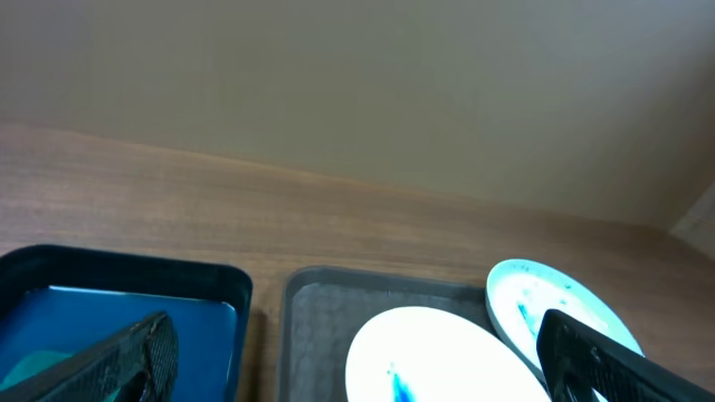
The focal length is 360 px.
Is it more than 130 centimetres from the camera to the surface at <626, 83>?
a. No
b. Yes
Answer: a
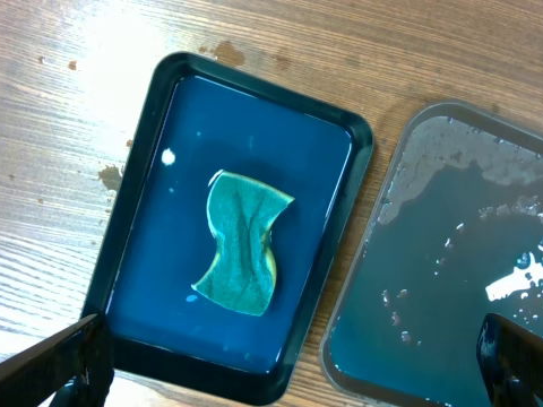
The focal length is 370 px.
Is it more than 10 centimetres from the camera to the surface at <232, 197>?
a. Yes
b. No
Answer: a
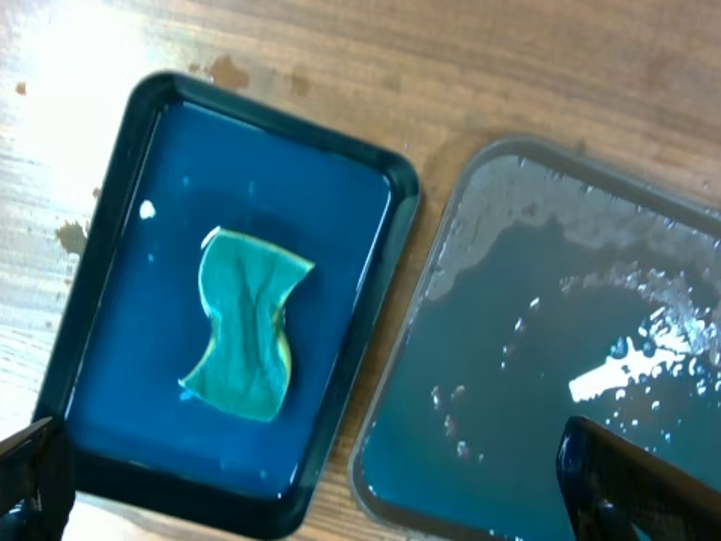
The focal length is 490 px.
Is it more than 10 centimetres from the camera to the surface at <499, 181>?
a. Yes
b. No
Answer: a
